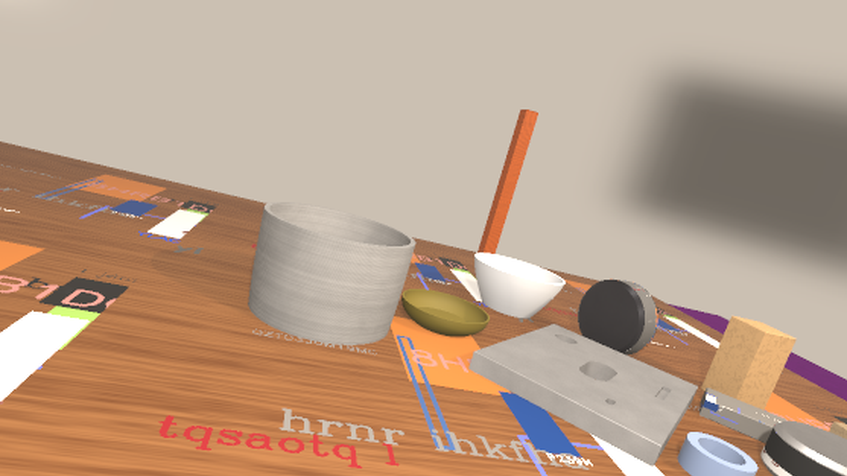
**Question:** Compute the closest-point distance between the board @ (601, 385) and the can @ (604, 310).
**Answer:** 1.4 centimetres.

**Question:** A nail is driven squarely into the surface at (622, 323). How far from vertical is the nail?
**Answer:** 90°.

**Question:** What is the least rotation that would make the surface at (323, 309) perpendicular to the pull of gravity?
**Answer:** 87°.

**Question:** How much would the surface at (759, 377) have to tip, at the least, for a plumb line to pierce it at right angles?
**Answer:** 90°.

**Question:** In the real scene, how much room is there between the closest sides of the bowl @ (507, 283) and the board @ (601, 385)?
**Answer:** 4.1 centimetres.

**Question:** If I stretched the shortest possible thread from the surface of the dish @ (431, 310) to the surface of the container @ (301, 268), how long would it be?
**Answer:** 1.7 centimetres.

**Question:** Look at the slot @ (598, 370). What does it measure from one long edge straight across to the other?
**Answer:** 2.7 centimetres.

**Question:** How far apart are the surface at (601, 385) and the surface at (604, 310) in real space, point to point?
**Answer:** 16.4 centimetres.

